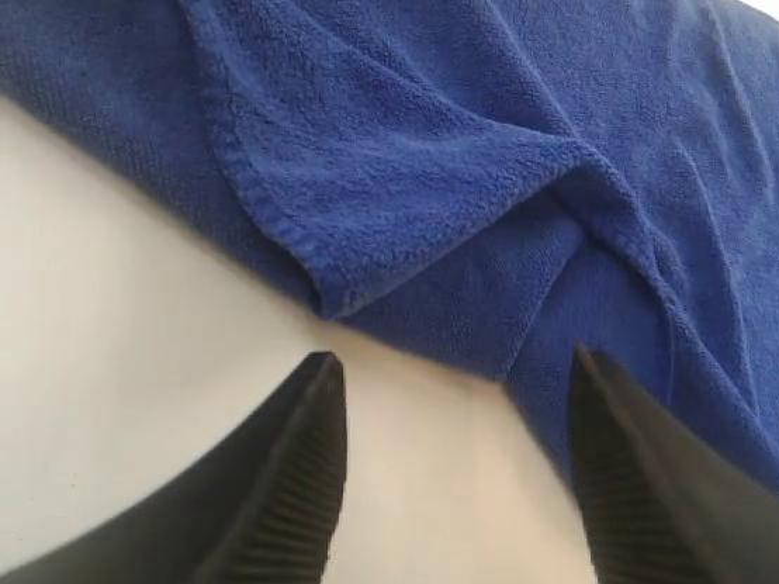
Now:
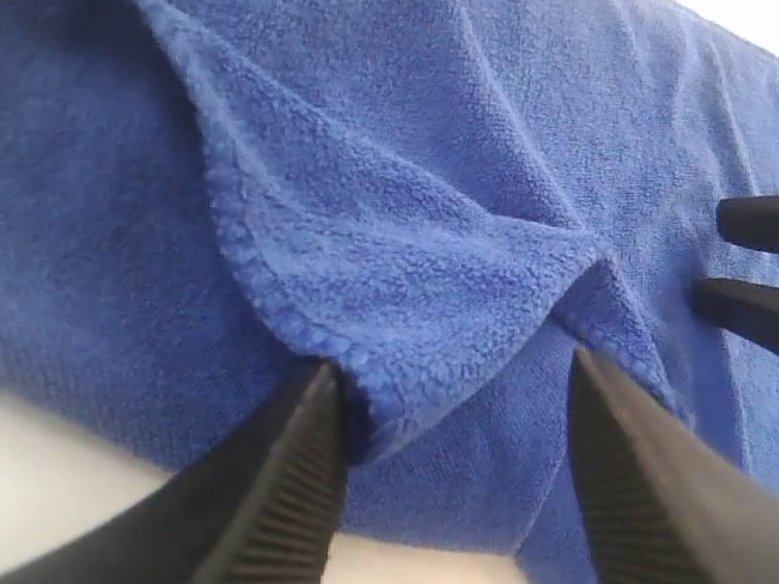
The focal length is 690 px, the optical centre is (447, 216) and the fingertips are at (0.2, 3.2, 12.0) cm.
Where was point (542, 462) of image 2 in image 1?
[527, 292]
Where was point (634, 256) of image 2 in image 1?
[630, 171]
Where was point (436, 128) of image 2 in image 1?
[440, 34]
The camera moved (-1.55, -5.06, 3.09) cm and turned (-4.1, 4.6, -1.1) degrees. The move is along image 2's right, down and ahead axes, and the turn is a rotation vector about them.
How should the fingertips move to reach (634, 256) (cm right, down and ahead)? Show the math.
Same point in image 1: (630, 171)
Lens distortion: small
With the camera's turn undone = (630, 171) rotated by (4.1, -4.6, 1.1) degrees = (574, 125)
Parallax in y = 125 − 256 = -131 px
Pixels from centre = 125 − 216 = -91 px
Depth = (focal length × move down − pixels from centre × move ahead) ÷ parallax = (690 × (-5.06) − (-91) × 3.09) ÷ (-131) = (-3491.4 − (-281.19)) ÷ (-131) = -3210.21 ÷ (-131) = 24.5 cm
Right of the camera = (x − centre x) × depth ÷ focal length = (634 − 447) × 24.5 ÷ 690 = 6.6 cm
Down from the camera = (y − centre y) × depth ÷ focal length = (256 − 216) × 24.5 ÷ 690 = 1.4 cm
From the fingertips = (right, down, depth) − fingertips = (6.6, 1.4, 24.5) − (0.2, 3.2, 12.0) = (6.4, -1.8, 12.5) cm
Between the fingers? no
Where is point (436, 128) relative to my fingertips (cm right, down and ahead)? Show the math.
Same point in image 1: (440, 34)
Lens distortion: small
With the camera's turn undone = (440, 34) rotated by (4.1, -4.6, 1.1) degrees = (388, -21)
Parallax in y = -21 − 128 = -149 px
Pixels from centre = -21 − 216 = -237 px
Depth = (focal length × move down − pixels from centre × move ahead) ÷ parallax = (690 × (-5.06) − (-237) × 3.09) ÷ (-149) = (-3491.4 − (-732.33)) ÷ (-149) = -2759.07 ÷ (-149) = 18.5 cm
Right of the camera = (x − centre x) × depth ÷ focal length = (436 − 447) × 18.5 ÷ 690 = -0.3 cm
Down from the camera = (y − centre y) × depth ÷ focal length = (128 − 216) × 18.5 ÷ 690 = -2.4 cm
From the fingertips = (right, down, depth) − fingertips = (-0.3, -2.4, 18.5) − (0.2, 3.2, 12.0) = (-0.5, -5.6, 6.5) cm
Between the fingers? no
